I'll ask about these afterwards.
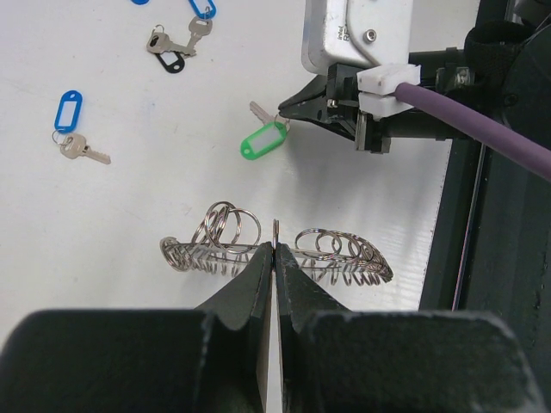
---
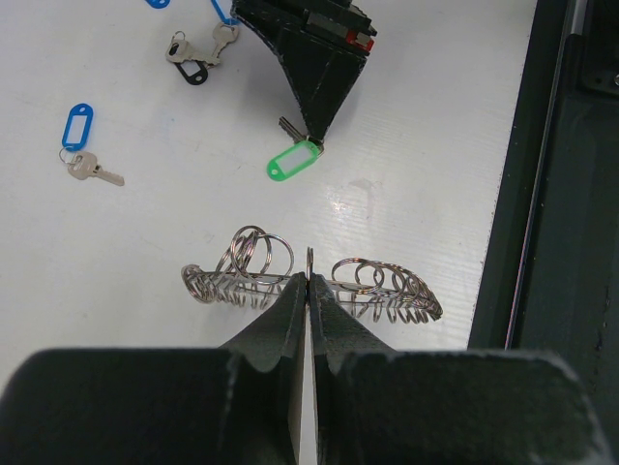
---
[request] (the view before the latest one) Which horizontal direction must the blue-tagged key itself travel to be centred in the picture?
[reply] right
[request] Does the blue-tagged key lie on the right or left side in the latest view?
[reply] left
